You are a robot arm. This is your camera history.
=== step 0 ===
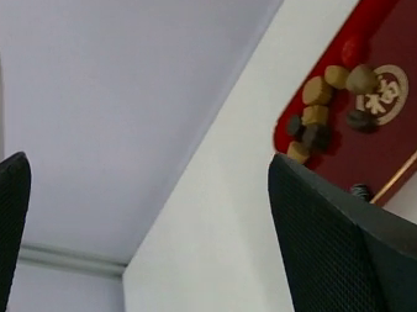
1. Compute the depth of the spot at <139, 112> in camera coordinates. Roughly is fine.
0.73 m from the camera.
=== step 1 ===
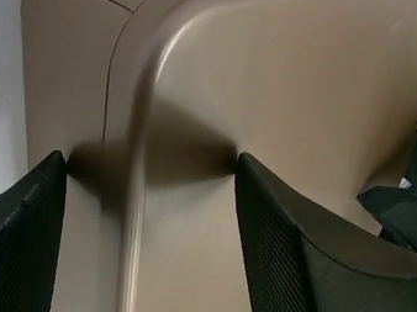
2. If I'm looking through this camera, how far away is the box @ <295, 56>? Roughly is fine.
That's 0.14 m.
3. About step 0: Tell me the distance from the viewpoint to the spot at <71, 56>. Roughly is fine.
Somewhere near 0.64 m.
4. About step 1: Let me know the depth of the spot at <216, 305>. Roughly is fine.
It's about 0.18 m away.
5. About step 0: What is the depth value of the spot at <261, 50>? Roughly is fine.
Roughly 0.65 m from the viewpoint.
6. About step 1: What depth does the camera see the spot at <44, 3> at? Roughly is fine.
I'd estimate 0.13 m.
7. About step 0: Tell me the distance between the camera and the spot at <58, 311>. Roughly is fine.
The depth is 0.82 m.
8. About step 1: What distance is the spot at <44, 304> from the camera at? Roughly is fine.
0.12 m from the camera.
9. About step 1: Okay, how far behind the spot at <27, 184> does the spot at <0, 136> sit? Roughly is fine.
Around 0.05 m, I think.
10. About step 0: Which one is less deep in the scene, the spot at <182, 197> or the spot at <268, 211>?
The spot at <268, 211>, it seems.
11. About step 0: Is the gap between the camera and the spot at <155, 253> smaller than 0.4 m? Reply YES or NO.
NO.
